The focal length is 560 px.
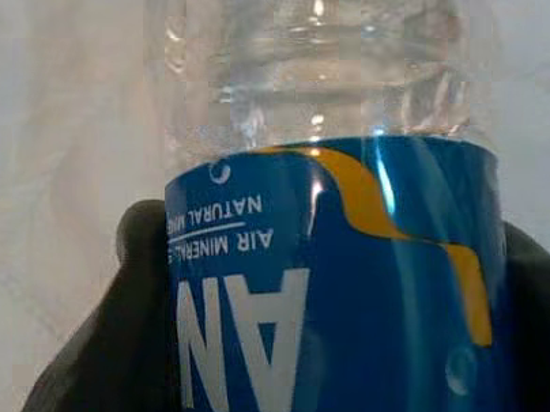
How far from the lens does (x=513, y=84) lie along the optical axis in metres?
0.117

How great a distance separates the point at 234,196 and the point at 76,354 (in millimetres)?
25

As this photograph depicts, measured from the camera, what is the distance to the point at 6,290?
0.128 metres

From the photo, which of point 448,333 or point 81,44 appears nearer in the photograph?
point 448,333

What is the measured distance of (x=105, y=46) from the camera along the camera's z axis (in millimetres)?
146

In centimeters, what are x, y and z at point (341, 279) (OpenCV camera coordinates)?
(0.7, 0.8, 6.3)

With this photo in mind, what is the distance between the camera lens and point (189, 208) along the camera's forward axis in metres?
0.072

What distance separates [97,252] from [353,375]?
8.2 centimetres

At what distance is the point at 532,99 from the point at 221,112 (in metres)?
0.073

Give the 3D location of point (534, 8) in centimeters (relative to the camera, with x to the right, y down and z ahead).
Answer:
(5.8, -4.4, 12.1)

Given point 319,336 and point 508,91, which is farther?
point 508,91

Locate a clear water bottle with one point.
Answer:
(330, 123)

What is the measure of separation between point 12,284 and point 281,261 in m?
0.090

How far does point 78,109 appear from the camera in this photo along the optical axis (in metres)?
0.142

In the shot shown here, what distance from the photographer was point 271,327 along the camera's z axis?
0.064 m

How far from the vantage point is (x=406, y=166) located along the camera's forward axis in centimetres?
6.5

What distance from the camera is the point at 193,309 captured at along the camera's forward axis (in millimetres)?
70

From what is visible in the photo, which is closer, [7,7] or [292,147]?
[292,147]
